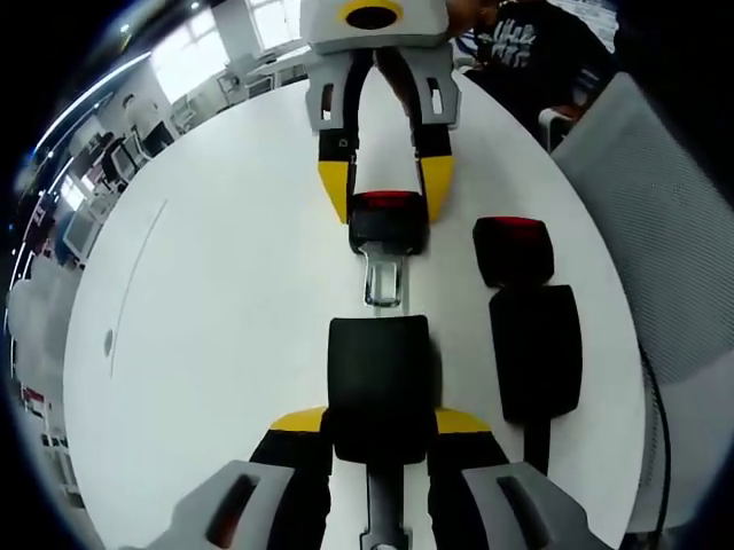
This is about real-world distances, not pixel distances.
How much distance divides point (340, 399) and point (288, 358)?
6.2 centimetres

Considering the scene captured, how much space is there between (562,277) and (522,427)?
0.117 metres

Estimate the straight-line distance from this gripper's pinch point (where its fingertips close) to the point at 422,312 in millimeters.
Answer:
64

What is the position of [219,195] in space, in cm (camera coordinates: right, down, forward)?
(-19.6, -11.8, 23.6)

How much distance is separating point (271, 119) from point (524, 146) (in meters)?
0.398

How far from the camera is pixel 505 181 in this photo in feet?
0.645

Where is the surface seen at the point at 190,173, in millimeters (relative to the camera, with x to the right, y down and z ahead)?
(-320, -201, 286)

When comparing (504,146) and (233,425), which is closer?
(233,425)

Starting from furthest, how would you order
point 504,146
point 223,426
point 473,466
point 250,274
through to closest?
point 504,146 → point 250,274 → point 223,426 → point 473,466

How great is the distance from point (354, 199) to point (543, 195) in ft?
0.599

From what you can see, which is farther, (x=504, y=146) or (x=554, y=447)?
(x=504, y=146)

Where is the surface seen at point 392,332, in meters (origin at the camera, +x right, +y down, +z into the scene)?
(0.006, 0.019, 0.113)

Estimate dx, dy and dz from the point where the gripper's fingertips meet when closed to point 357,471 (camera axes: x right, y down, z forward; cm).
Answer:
(-1.7, 4.9, 0.1)

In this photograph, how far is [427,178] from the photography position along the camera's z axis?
142 mm

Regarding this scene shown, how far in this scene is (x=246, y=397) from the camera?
14.1 centimetres

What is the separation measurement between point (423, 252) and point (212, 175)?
31.9 centimetres

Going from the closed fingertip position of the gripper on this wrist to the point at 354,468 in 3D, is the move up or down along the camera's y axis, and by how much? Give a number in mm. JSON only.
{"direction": "down", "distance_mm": 47}

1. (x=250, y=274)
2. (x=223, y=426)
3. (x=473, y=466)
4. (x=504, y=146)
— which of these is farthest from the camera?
(x=504, y=146)

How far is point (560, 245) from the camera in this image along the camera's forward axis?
0.163 m

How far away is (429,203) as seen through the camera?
15.4cm

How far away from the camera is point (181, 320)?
171 mm

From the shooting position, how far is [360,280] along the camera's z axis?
16.8cm

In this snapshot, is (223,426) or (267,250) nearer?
(223,426)

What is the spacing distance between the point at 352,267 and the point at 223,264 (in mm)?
125

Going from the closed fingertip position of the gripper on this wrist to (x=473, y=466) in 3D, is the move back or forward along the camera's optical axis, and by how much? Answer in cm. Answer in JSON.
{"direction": "back", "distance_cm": 5.8}

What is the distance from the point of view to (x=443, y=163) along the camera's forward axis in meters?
0.137

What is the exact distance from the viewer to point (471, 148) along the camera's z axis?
0.725ft
